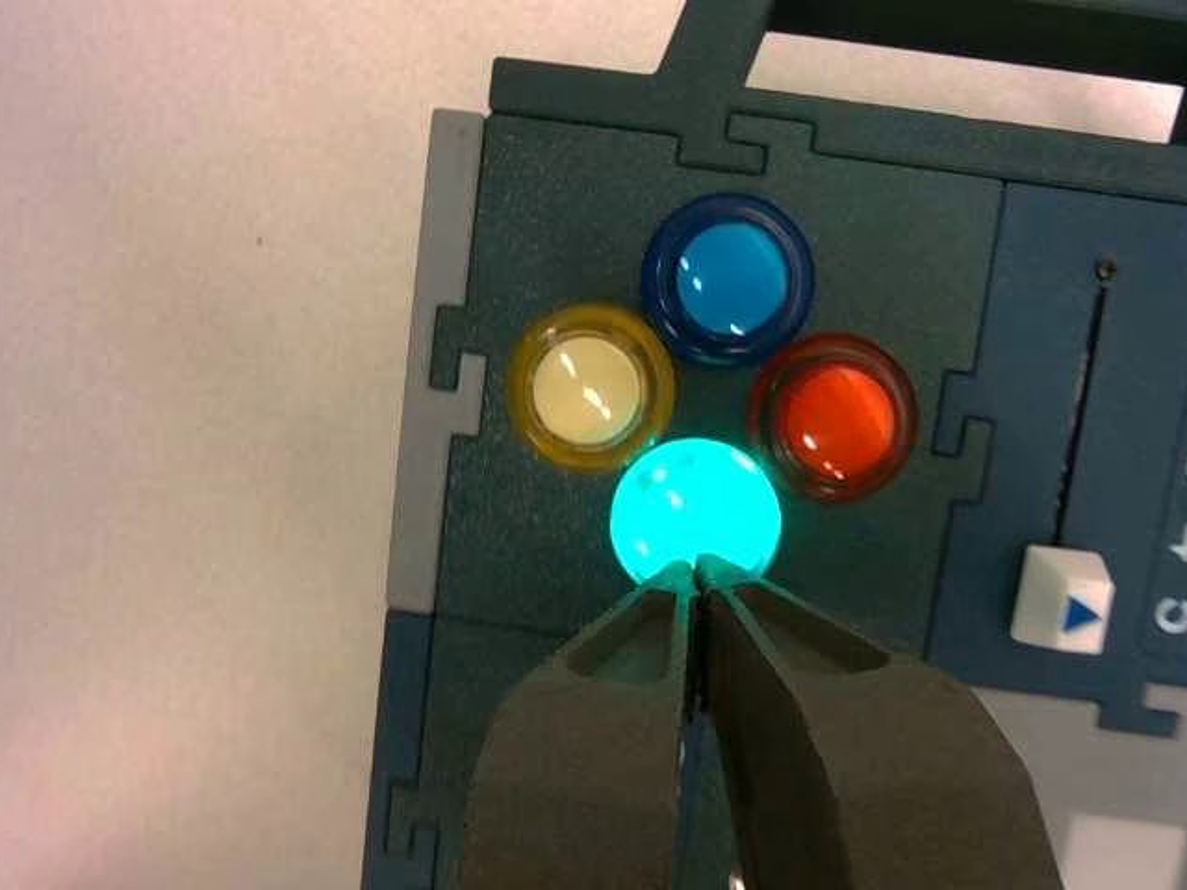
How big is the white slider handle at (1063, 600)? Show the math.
Real size ≈ 1.9 cm
Edge pixels: (1055, 649), (1072, 550)
Size in the image = √((1072 − 1055)² + (649 − 550)²) = 100 px
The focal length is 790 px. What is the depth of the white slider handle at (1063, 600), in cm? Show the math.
Depth = focal length × real size / size in the image = 790 × 1.9 / 100 = 15.0 cm
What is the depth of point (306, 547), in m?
0.250
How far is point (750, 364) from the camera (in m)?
0.152
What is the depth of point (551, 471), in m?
0.157
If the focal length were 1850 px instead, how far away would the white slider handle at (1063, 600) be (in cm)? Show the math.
Depth = focal length × real size / size in the image = 1850 × 1.9 / 100 = 35.1 cm
